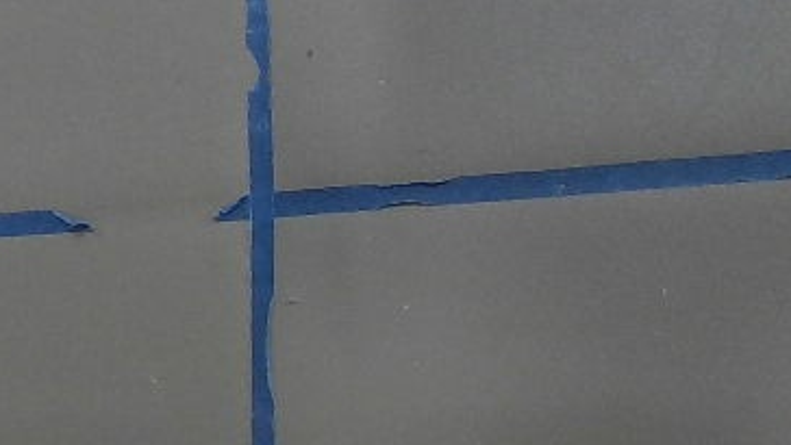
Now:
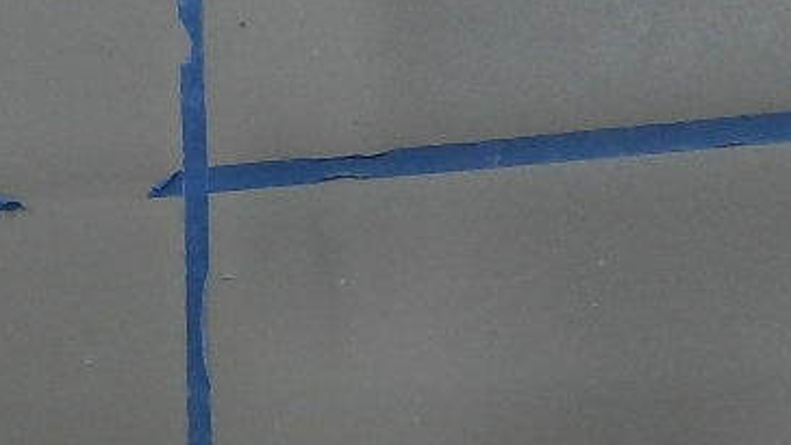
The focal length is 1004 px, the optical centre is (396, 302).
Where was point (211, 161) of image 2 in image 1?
[278, 187]
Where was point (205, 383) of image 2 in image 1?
[269, 404]
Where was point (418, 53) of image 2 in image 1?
[483, 83]
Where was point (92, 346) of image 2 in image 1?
[158, 366]
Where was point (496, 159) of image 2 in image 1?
[560, 188]
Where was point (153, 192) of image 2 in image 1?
[219, 215]
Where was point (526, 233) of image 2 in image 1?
[590, 261]
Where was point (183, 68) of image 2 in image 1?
[251, 95]
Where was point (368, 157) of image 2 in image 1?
[433, 184]
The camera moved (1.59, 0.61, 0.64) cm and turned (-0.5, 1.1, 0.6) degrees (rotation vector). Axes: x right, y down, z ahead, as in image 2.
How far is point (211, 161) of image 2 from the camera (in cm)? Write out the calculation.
Same point in image 1: (278, 187)
Lens distortion: small
With the camera's turn undone = (278, 187) rotated by (0.5, -1.1, -0.6) degrees = (257, 179)
Parallax in x = 257 - 211 = 46 px
Pixels from centre = 257 - 396 = -139 px
Depth = (focal length × move right - pixels from centre × move ahead) / parallax = (1004 × 1.59 - (-139) × 0.64) / 46 = (1596.36 - (-88.96)) / 46 = 1685.32 / 46 = 36.6 cm
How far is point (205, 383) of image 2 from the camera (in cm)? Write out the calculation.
Same point in image 1: (269, 404)
Lens distortion: small
With the camera's turn undone = (269, 404) rotated by (0.5, -1.1, -0.6) degrees = (251, 397)
Parallax in x = 251 - 205 = 46 px
Pixels from centre = 251 - 396 = -145 px
Depth = (focal length × move right - pixels from centre × move ahead) / parallax = (1004 × 1.59 - (-145) × 0.64) / 46 = (1596.36 - (-92.8)) / 46 = 1689.16 / 46 = 36.7 cm
